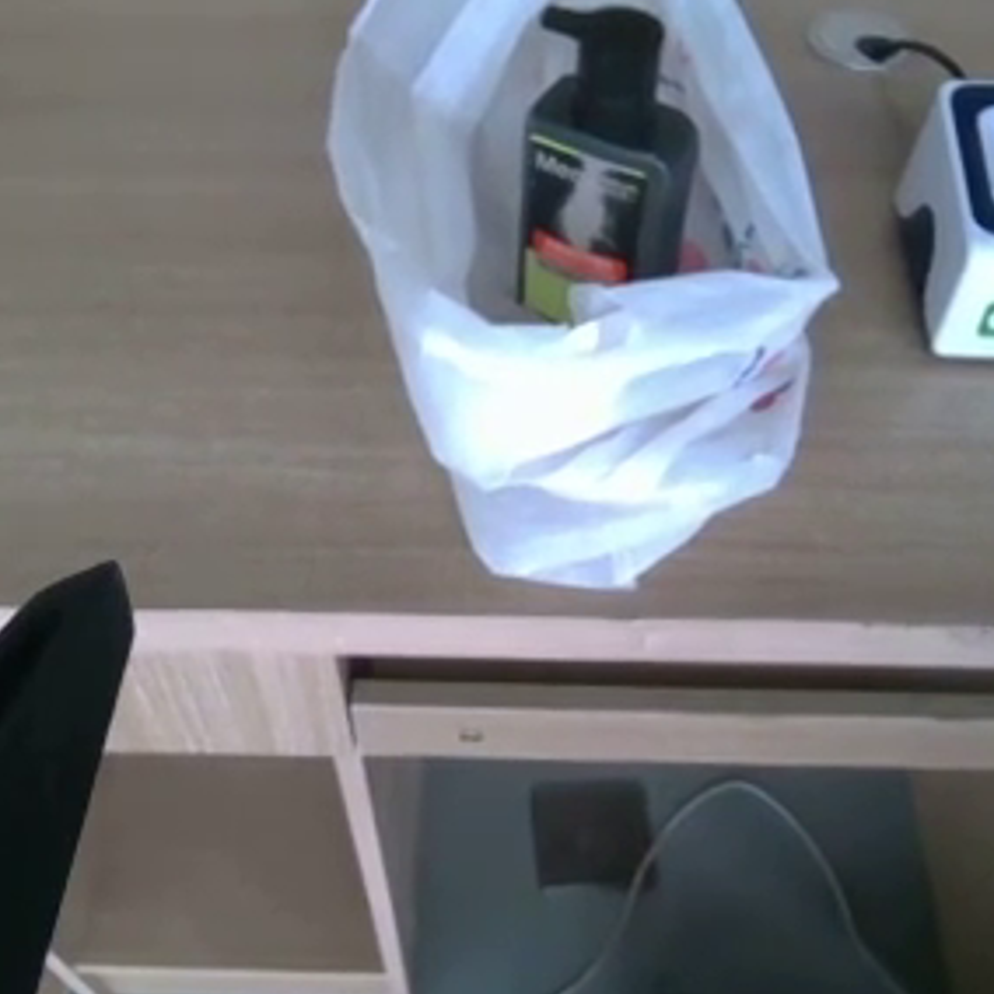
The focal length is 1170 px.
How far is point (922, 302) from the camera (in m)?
0.518
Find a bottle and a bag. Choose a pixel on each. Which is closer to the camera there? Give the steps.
Bottle: pixel (610, 148), depth ≈ 42.4 cm
Bag: pixel (610, 425), depth ≈ 38.0 cm
Depths: 38.0 < 42.4
Closer to the camera: bag
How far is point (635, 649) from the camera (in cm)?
43.9
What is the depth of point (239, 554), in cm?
44.1
